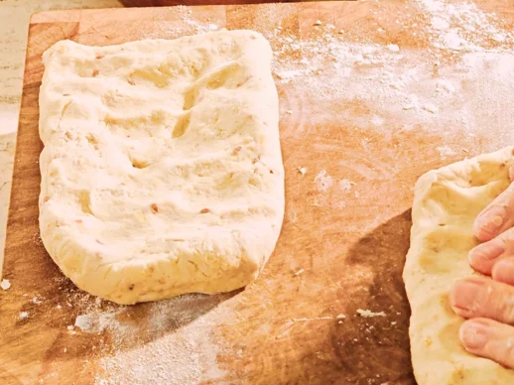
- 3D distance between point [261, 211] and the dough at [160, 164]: 69 mm
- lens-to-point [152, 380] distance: 813 mm
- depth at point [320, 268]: 866 mm
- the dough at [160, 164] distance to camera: 887 mm
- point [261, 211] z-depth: 864 mm
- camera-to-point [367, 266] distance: 867 mm
